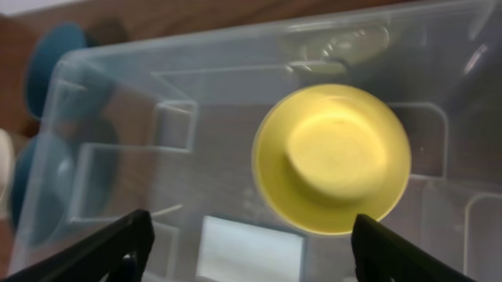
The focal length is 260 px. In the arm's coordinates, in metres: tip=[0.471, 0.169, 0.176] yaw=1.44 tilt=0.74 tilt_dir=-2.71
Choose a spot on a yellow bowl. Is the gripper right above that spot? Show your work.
Yellow bowl: pixel (332, 155)
Spot straight below the gripper: (314, 209)
Offset right in the image ~ 0.016 m
Offset up in the image ~ 0.041 m
Image right, in the arm's axes = (cos(yaw), sin(yaw)) = (cos(1.44), sin(1.44)) = (0.130, 0.991)
Image up, in the arm's axes = (-sin(yaw), cos(yaw)) = (-0.991, 0.130)
Move = offset right * image right + offset up * image up = 0.016 * (0.130, 0.991) + 0.041 * (-0.991, 0.130) = (-0.039, 0.021) m
Goal = tip + move = (0.471, 0.169) + (-0.039, 0.021) = (0.432, 0.190) m
Distance to move = sqrt((-0.039)**2 + 0.021**2) = 0.044 m
Lined up (within 0.02 m)? 0.044 >= 0.02, so no
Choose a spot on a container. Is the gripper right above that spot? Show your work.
Container: pixel (159, 104)
Spot straight below the gripper: (314, 209)
Offset right in the image ~ -0.236 m
Offset up in the image ~ 0.136 m
Image right, in the arm's axes = (cos(yaw), sin(yaw)) = (cos(1.44), sin(1.44)) = (0.130, 0.991)
Image up, in the arm's axes = (-sin(yaw), cos(yaw)) = (-0.991, 0.130)
Move = offset right * image right + offset up * image up = -0.236 * (0.130, 0.991) + 0.136 * (-0.991, 0.130) = (-0.165, -0.216) m
Goal = tip + move = (0.471, 0.169) + (-0.165, -0.216) = (0.306, -0.047) m
Distance to move = sqrt((-0.165)**2 + (-0.216)**2) = 0.272 m
Lined up (within 0.02 m)? 0.272 >= 0.02, so no
